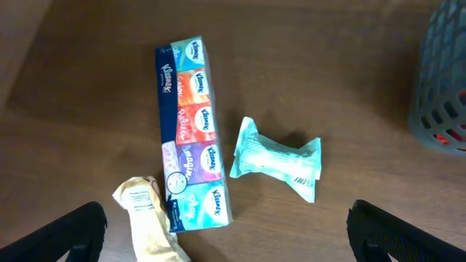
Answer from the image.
Prompt: Horizontally in the photo, is the path from the Kleenex tissue pack to the teal packet at pixel (280,158) to the right or to the left?
Response: right

Prompt: The teal packet at pixel (280,158) is the destination. Which way should the cream packet at pixel (145,217) be pushed: left or right?
Response: right

Prompt: Toward the cream packet at pixel (145,217), does the teal packet at pixel (280,158) need to move up or down in the image?
Response: down

